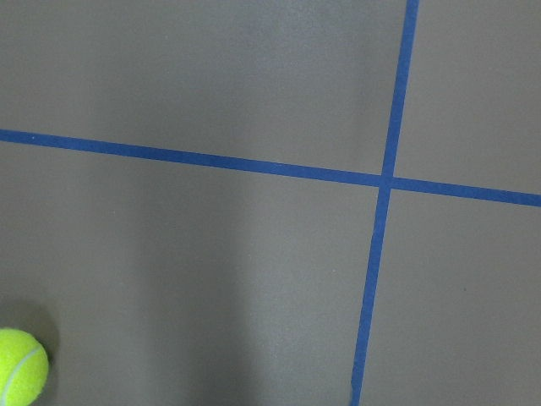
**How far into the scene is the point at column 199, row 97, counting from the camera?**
Approximately 0.328 m.

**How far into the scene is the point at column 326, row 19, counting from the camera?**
Approximately 0.321 m.

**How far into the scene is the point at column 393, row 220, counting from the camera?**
Approximately 0.334 m.

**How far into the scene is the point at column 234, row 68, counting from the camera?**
Approximately 0.325 m.

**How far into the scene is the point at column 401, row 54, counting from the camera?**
Approximately 0.323 m.

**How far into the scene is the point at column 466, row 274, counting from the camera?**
Approximately 0.337 m.

